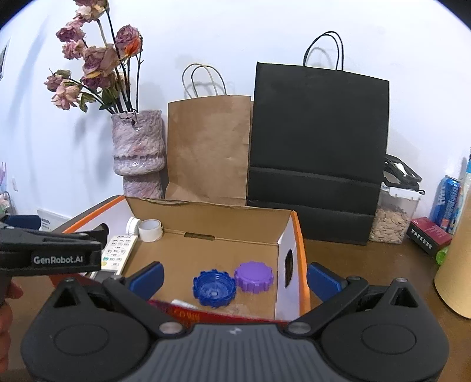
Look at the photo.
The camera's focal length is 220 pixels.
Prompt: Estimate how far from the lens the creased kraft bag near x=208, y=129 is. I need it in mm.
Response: The picture puts the creased kraft bag near x=208, y=129 at a depth of 434 millimeters.

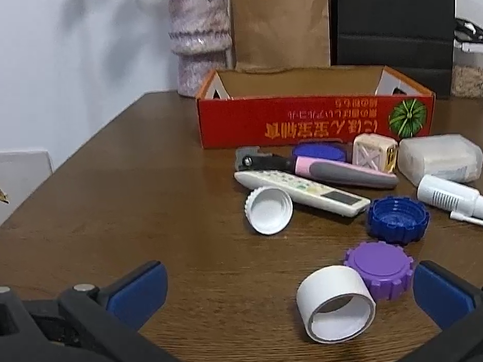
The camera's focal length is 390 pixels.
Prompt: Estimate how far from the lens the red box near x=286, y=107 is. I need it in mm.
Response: The picture puts the red box near x=286, y=107 at a depth of 499 millimeters.

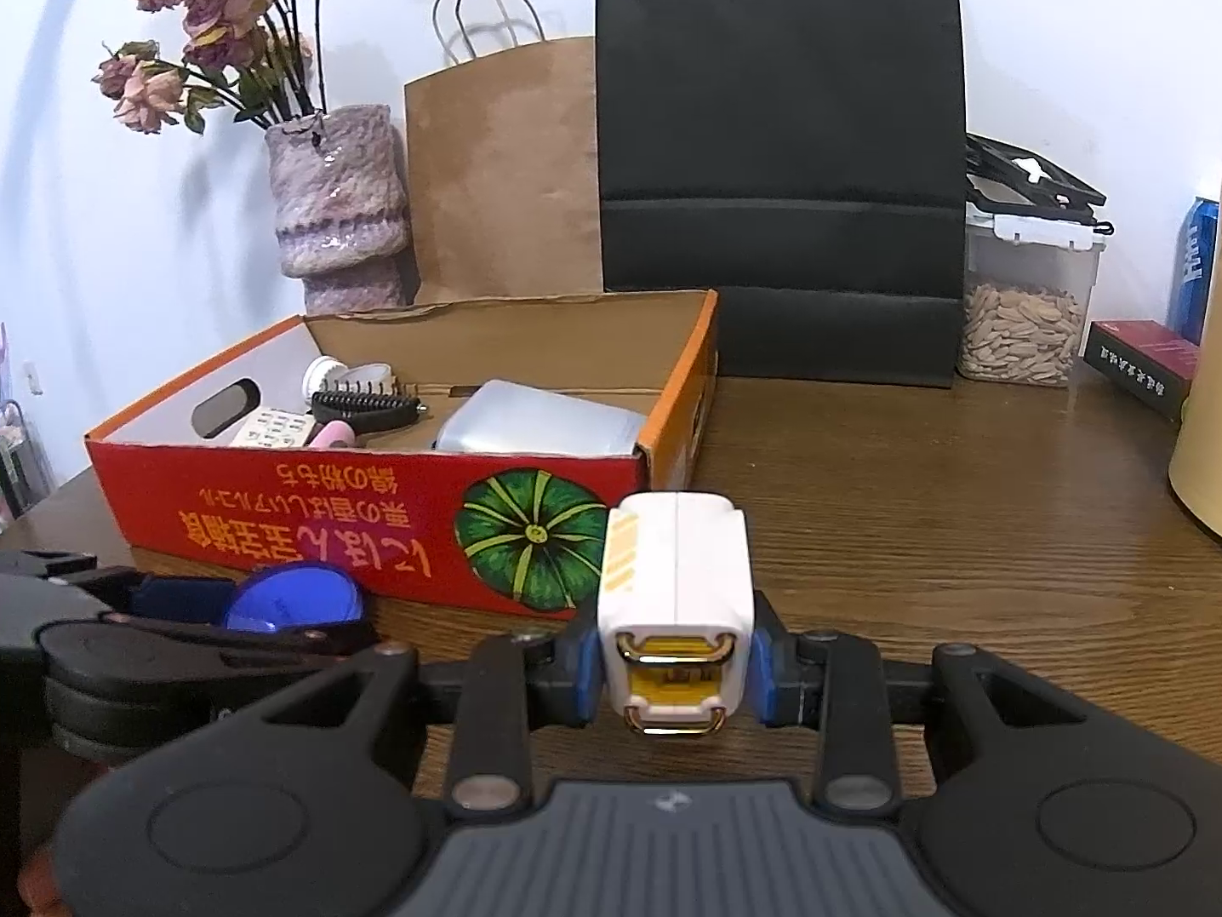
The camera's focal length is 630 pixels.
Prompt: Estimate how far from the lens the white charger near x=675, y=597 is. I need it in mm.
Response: The picture puts the white charger near x=675, y=597 at a depth of 120 millimeters.

